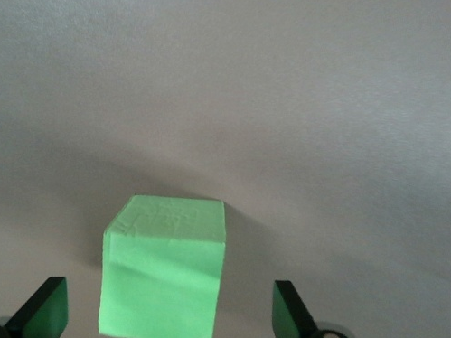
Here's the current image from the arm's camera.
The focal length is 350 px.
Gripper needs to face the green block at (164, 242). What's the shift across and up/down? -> The offset is 0.2 cm left and 2.7 cm up.
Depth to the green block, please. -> Maybe 16.0 cm.
